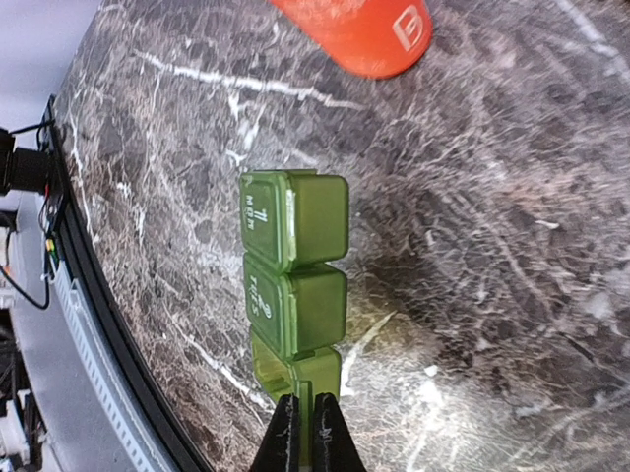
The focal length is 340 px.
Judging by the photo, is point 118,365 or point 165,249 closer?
point 165,249

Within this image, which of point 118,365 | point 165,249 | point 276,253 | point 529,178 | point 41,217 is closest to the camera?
point 276,253

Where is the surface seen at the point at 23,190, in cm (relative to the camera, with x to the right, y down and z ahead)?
(-39.0, -6.4, 34.9)

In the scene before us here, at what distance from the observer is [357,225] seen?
15.2cm

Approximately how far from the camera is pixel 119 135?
28.0 centimetres

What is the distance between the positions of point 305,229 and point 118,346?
0.266m

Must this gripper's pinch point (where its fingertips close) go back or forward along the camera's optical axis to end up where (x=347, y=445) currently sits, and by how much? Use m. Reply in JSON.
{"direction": "back", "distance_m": 0.028}

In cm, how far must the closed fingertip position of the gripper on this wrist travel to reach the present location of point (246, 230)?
6.0

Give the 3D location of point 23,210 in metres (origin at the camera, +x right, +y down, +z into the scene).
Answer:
(-0.566, -0.051, 0.509)

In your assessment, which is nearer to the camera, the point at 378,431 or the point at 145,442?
the point at 378,431

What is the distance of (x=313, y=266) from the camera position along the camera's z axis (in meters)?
0.100

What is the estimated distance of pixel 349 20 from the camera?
103 mm

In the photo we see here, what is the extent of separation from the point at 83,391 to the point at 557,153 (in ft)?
1.564

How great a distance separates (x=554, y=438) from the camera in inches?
3.83

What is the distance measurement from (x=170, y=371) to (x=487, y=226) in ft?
0.738

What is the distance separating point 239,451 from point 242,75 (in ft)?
0.797

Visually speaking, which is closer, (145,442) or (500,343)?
(500,343)

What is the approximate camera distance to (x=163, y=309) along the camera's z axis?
0.226 meters

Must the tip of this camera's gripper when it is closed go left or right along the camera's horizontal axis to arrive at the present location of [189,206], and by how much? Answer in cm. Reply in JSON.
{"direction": "left", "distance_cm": 7.7}

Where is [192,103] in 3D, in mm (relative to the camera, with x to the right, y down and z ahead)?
(-81, -96, 221)

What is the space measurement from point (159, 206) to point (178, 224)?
0.029 m

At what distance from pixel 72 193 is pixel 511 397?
17.89 inches

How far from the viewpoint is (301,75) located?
6.77 inches

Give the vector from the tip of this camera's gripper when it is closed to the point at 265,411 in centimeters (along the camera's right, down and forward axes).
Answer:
(-2.4, 4.9, 8.2)

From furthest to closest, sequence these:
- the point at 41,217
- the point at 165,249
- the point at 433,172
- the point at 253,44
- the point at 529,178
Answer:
1. the point at 41,217
2. the point at 165,249
3. the point at 253,44
4. the point at 433,172
5. the point at 529,178

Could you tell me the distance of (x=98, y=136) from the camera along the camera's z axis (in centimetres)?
31.0

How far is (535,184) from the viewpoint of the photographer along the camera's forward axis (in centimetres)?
11.1
